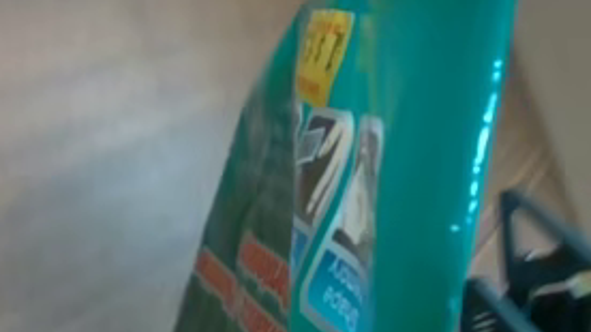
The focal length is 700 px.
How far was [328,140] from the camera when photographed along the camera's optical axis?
0.317 ft

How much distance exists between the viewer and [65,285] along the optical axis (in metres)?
0.412

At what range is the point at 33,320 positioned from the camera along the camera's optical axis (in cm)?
39.4

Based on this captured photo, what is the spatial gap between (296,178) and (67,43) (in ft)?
1.238

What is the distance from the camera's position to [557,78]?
0.904m

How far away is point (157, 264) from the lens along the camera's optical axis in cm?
45.8

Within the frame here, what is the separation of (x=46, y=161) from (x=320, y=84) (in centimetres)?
34.8

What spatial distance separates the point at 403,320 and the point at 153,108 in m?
0.425

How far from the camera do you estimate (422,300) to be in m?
0.072

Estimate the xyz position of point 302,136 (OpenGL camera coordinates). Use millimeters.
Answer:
(1, 5, -105)

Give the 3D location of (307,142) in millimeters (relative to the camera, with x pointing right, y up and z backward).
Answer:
(2, 4, -103)

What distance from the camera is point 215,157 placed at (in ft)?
1.670

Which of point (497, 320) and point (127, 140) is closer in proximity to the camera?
point (497, 320)

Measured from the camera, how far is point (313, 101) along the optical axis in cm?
10.5

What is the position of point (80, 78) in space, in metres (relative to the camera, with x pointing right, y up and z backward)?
(-0.136, 0.056, -0.445)

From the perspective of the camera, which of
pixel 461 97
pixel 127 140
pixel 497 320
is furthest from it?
pixel 127 140

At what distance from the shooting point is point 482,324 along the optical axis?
1.223 feet

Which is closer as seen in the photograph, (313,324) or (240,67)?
(313,324)

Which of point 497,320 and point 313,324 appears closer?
point 313,324

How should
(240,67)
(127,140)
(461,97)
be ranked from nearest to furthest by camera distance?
1. (461,97)
2. (127,140)
3. (240,67)

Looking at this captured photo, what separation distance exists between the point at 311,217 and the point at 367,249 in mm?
15

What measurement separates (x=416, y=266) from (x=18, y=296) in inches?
14.29
